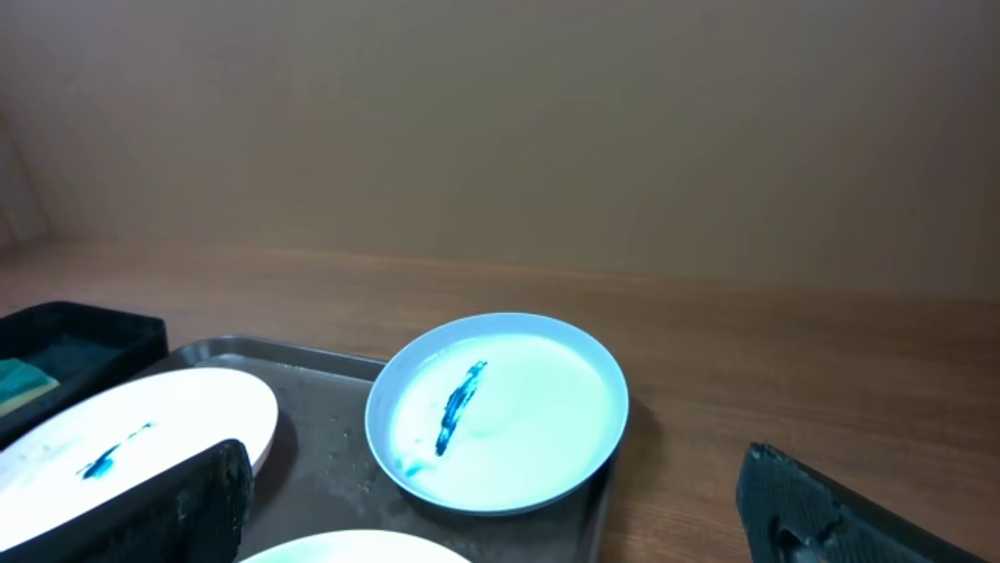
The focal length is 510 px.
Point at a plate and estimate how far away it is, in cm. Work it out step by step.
Position in the image: (497, 407)
Opposite edges: (366, 414), (627, 414)
Size in the image = 627 - 366 = 261 px
Actual size ≈ 18.0 cm
Depth = focal length · actual size / size in the image = 510 · 18.0 / 261 = 35.2 cm
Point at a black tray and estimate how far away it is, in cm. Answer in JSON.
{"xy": [85, 343], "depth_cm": 51.0}
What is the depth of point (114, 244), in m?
0.798
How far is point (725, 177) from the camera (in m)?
0.540
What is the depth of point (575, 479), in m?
0.310
